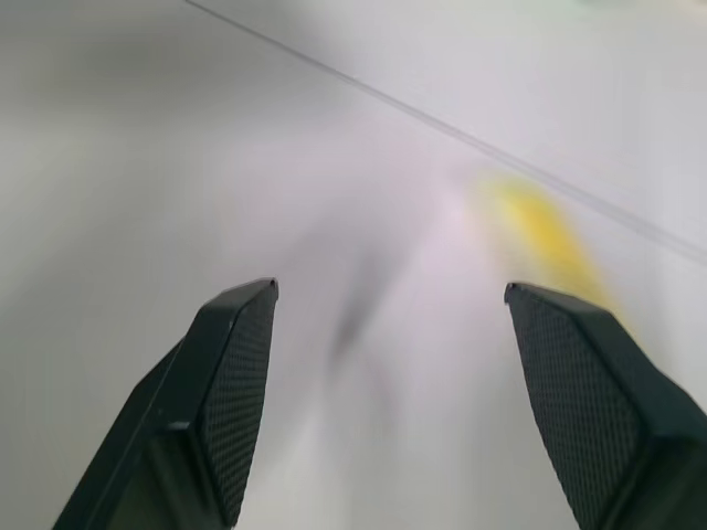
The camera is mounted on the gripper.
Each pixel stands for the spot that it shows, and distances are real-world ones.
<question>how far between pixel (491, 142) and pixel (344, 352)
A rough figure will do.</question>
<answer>From pixel (491, 142) to pixel (344, 352) it is 13 cm.</answer>
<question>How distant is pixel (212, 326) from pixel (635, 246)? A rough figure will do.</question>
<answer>The Euclidean distance from pixel (635, 246) to pixel (212, 326) measures 18 cm.</answer>
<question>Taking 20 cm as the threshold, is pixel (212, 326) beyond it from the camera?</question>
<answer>no</answer>
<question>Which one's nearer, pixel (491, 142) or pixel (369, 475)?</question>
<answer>Pixel (491, 142) and pixel (369, 475) differ in depth, and the closer of them is pixel (369, 475).</answer>
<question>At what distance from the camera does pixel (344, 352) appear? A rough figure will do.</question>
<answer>The range from the camera to pixel (344, 352) is 14 cm.</answer>
